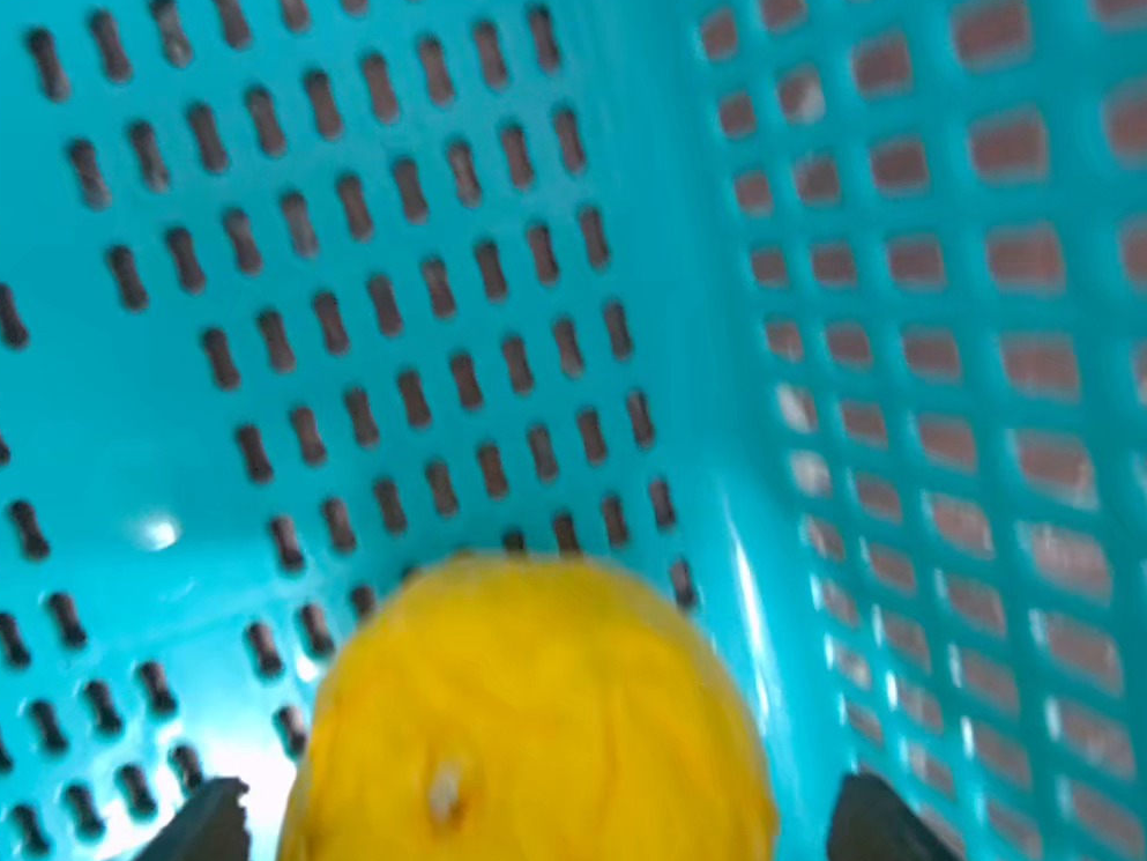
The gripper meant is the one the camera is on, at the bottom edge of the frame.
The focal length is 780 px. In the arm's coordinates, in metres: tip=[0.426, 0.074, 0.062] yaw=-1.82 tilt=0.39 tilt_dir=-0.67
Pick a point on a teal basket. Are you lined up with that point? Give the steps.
Teal basket: at (374, 154)
Going straight down, the gripper lands at: (500, 650)
Offset right in the image ~ -0.021 m
Offset up in the image ~ 0.078 m
Image right, in the arm's axes = (cos(yaw), sin(yaw)) = (cos(-1.82), sin(-1.82)) = (-0.247, -0.969)
Image up, in the arm's axes = (-sin(yaw), cos(yaw)) = (0.969, -0.247)
Move = offset right * image right + offset up * image up = -0.021 * (-0.247, -0.969) + 0.078 * (0.969, -0.247) = (0.081, 0.001) m
New position = tip + move = (0.426, 0.074) + (0.081, 0.001) = (0.507, 0.075) m
Distance to move = sqrt(0.081**2 + 0.001**2) = 0.081 m
Lined up (within 0.02 m)? 0.081 >= 0.02, so no
